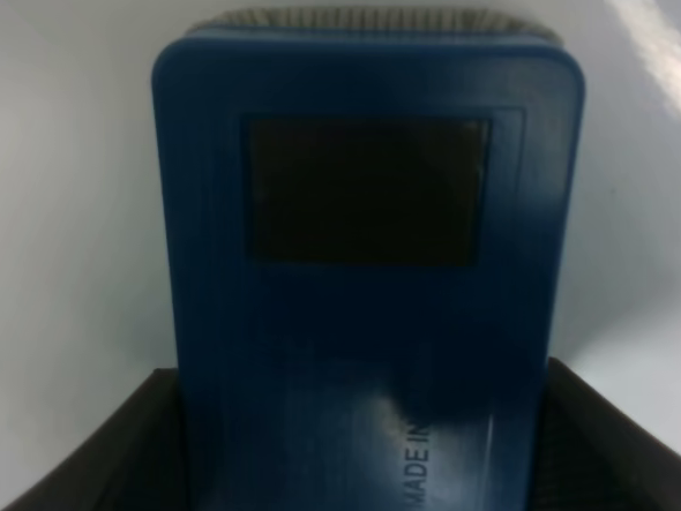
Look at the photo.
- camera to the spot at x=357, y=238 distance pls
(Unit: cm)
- About 9.6 centimetres from the camera.
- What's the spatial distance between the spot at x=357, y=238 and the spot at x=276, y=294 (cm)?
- That's roughly 1.4 centimetres.
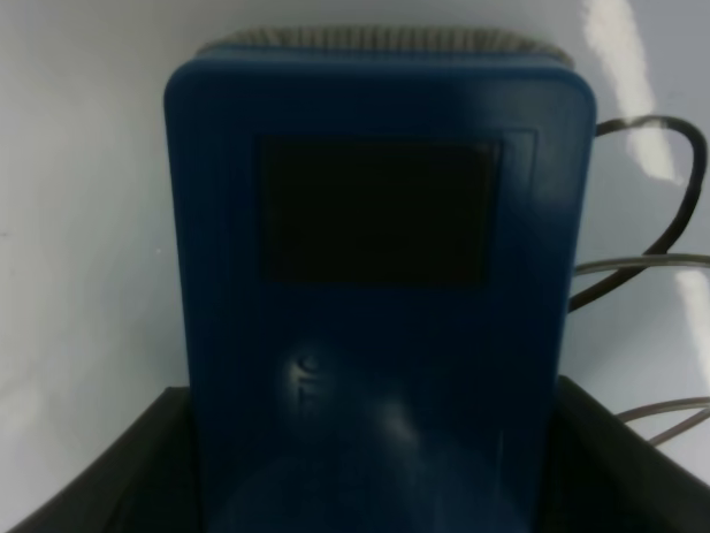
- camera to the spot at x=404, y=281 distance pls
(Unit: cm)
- About 9.4 centimetres from the camera.
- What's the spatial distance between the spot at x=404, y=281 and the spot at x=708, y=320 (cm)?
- That's roughly 6.3 centimetres.
